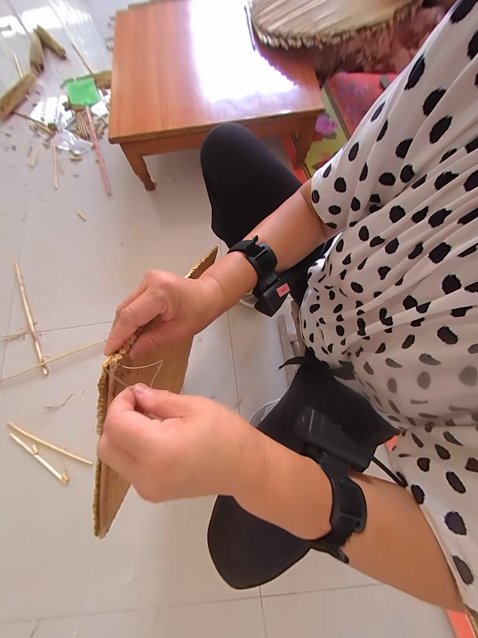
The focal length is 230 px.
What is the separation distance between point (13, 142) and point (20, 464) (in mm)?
1312

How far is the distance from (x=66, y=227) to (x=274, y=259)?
1.05 m

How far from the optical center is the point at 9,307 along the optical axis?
845 mm

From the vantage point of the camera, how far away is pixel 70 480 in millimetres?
695

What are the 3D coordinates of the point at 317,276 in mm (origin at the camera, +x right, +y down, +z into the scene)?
(131, -71, 390)

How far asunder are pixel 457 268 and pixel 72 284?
3.875 ft

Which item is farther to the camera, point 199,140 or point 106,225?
point 106,225

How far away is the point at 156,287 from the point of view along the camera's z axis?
0.705 feet

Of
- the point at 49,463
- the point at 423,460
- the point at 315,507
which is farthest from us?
the point at 49,463

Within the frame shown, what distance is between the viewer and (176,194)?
1.06 m

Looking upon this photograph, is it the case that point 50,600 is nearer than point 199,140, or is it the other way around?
point 50,600

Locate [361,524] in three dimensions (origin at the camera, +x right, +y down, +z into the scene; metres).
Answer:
(0.102, 0.171, 0.195)

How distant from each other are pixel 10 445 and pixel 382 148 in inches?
44.54

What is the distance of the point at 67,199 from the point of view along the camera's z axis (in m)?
0.98

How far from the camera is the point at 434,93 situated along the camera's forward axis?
0.590 feet

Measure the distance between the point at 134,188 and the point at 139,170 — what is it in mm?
170

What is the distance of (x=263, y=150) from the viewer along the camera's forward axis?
445 millimetres

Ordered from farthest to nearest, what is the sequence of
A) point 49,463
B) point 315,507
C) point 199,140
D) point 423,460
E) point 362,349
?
point 199,140
point 49,463
point 362,349
point 423,460
point 315,507

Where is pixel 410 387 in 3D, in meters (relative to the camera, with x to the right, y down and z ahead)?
(0.175, 0.070, 0.240)

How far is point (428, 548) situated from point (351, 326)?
228 mm

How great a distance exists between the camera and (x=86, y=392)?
0.77 m

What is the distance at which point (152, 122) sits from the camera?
0.84 meters

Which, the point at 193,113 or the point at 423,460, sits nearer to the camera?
the point at 423,460
